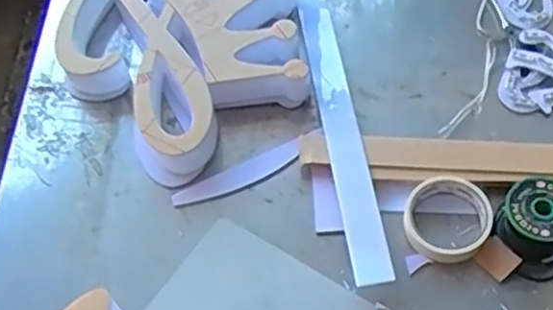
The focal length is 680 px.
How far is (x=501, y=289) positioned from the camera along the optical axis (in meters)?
0.672

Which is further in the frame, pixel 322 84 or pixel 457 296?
pixel 322 84

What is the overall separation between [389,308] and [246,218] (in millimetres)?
182

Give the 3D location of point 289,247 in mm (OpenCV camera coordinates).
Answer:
(14, 97, 709)

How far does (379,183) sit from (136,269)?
0.896ft

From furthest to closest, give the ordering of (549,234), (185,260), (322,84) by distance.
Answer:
(322,84) > (185,260) > (549,234)

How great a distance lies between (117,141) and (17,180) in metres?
0.119

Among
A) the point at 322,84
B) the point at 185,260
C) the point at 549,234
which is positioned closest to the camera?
the point at 549,234

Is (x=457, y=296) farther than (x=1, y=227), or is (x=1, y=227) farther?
(x=1, y=227)

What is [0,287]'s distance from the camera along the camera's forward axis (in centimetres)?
71.6

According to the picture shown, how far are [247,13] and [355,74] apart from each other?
0.154 m

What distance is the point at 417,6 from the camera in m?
0.903

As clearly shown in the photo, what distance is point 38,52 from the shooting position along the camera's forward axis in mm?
858

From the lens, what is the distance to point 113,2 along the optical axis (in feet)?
2.984

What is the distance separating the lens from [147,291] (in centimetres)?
69.8

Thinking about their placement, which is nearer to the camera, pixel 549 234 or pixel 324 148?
pixel 549 234

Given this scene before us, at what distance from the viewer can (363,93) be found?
0.822 metres

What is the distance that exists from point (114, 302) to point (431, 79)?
0.453 meters

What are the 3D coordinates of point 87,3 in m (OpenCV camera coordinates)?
(-0.231, -0.186, 0.869)

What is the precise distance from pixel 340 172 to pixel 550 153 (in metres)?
0.229

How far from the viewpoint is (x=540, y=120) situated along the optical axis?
2.586 ft

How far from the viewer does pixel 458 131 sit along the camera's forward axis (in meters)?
0.787

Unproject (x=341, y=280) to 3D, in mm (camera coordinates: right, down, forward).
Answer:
(66, 127, 675)
